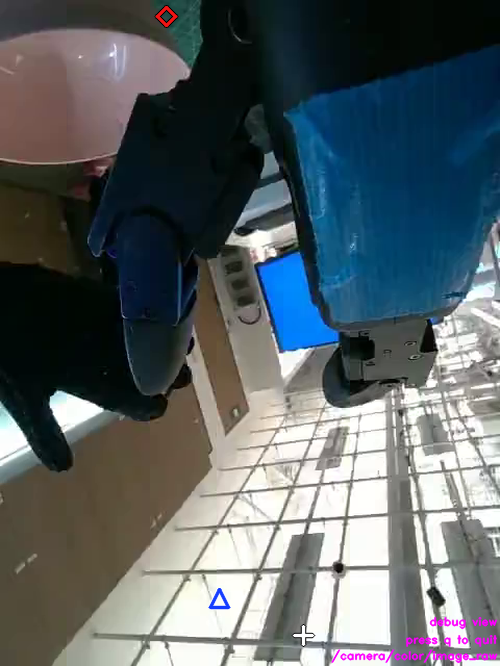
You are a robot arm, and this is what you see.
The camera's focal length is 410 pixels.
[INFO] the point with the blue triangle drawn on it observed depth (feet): 9
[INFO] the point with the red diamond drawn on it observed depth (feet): 1
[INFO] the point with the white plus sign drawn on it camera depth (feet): 7
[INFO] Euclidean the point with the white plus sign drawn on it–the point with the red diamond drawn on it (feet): 9
